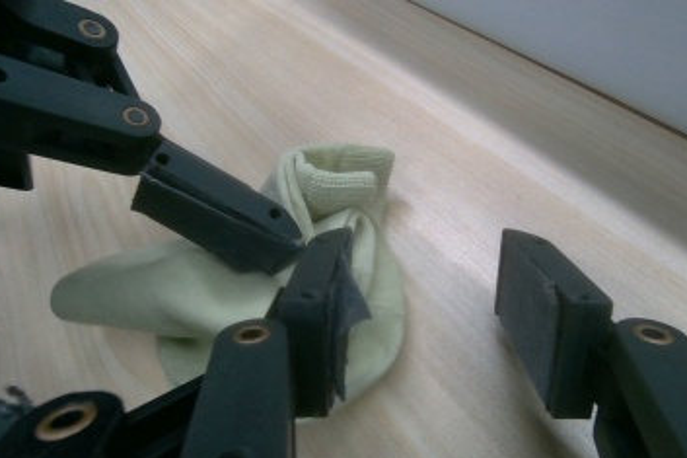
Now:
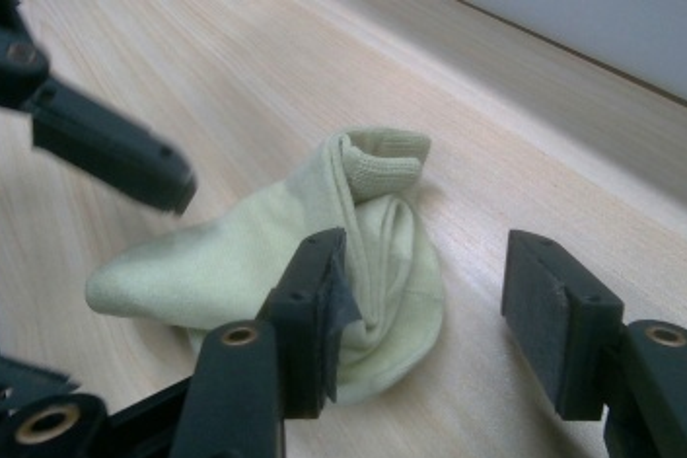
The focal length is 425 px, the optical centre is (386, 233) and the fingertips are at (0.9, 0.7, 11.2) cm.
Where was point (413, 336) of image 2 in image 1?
[376, 349]
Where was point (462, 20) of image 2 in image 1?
[435, 33]
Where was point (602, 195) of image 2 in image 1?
[563, 208]
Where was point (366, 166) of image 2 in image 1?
[320, 182]
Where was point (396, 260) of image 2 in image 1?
[358, 273]
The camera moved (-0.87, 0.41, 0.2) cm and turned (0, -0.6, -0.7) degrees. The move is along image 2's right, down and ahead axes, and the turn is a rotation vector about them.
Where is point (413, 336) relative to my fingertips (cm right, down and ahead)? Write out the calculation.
In image 1: (376, 349)
Lens distortion: small
With the camera's turn undone = (376, 349) rotated by (0, 0.6, 0.7) degrees = (379, 349)
Shift in x = 379 - 413 = -34 px
Pixels from centre = 379 - 386 = -7 px
Depth = (focal length * move right - pixels from centre * move ahead) / shift = (425 * (-0.87) - (-7) * 0.2) / (-34) = (-369.75 - (-1.4)) / (-34) = -368.35 / (-34) = 10.8 cm
Right of the camera = (x - centre x) * depth / focal length = (413 - 386) * 10.8 / 425 = 0.7 cm
Down from the camera = (y - centre y) * depth / focal length = (336 - 233) * 10.8 / 425 = 2.6 cm
Offset = (right, down, depth) - fingertips = (0.7, 2.6, 10.8) - (0.9, 0.7, 11.2) = (-0.2, 1.9, -0.4) cm
Between the fingers? maybe
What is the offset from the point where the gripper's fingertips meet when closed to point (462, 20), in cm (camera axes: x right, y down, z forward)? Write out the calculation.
In image 1: (435, 33)
Lens distortion: small
With the camera's turn undone = (435, 33) rotated by (0, 0.6, 0.7) degrees = (442, 33)
Shift in x = 442 - 462 = -20 px
Pixels from centre = 442 - 386 = 56 px
Depth = (focal length * move right - pixels from centre * move ahead) / shift = (425 * (-0.87) - 56 * 0.2) / (-20) = (-369.75 - 11.2) / (-20) = -380.95 / (-20) = 19.0 cm
Right of the camera = (x - centre x) * depth / focal length = (462 - 386) * 19.0 / 425 = 3.4 cm
Down from the camera = (y - centre y) * depth / focal length = (20 - 233) * 19.0 / 425 = -9.5 cm
Offset = (right, down, depth) - fingertips = (3.4, -9.5, 19.0) - (0.9, 0.7, 11.2) = (2.5, -10.2, 7.8) cm
Between the fingers? no
